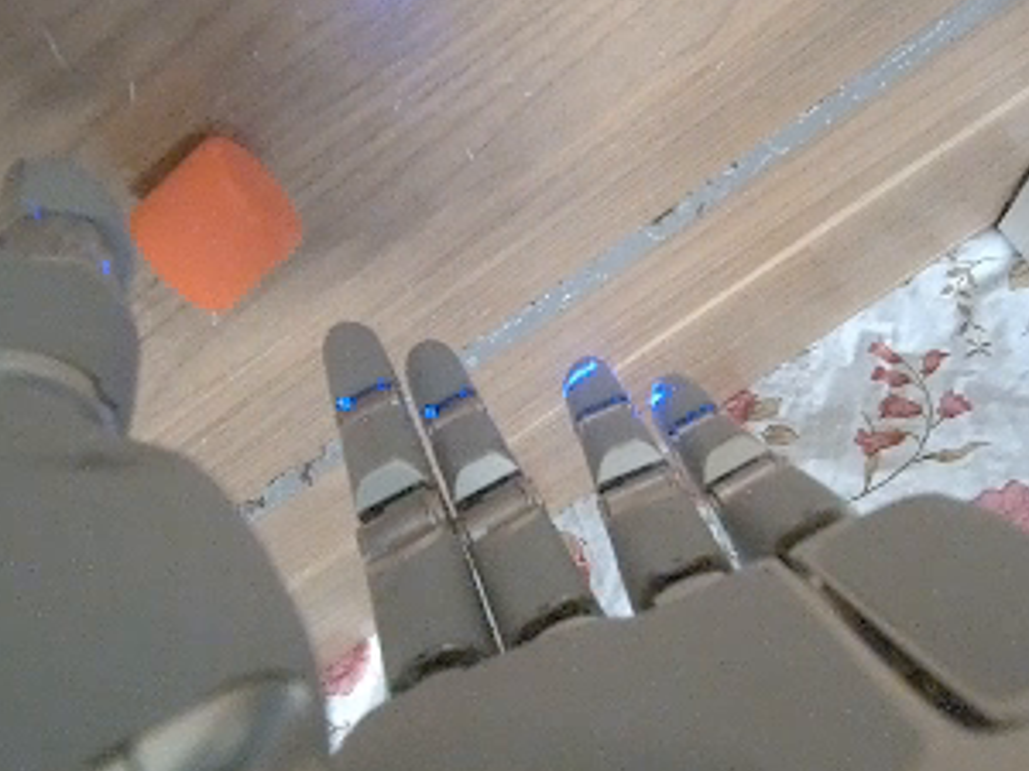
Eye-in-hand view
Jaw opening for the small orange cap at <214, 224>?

3.0 centimeters

